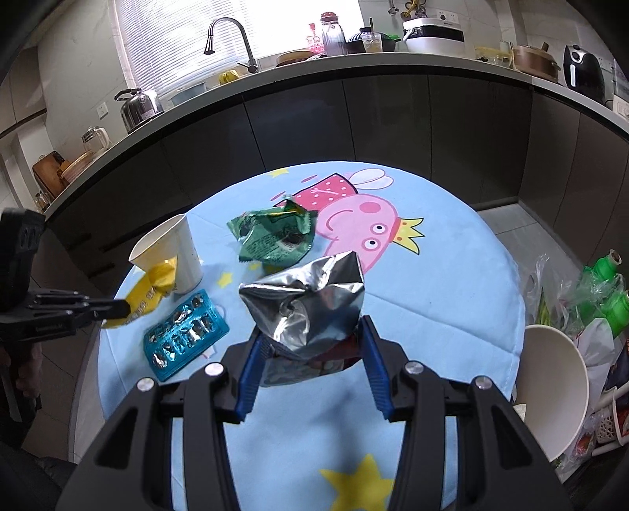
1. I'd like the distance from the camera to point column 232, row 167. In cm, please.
Roughly 81.4 cm.
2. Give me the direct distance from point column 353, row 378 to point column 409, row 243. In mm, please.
Roughly 156 mm.
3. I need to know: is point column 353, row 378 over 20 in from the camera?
nope
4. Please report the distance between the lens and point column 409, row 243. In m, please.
That's 0.251 m.
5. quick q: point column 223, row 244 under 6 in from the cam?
nope
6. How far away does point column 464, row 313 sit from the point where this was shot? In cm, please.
Somewhere near 17.7 cm.
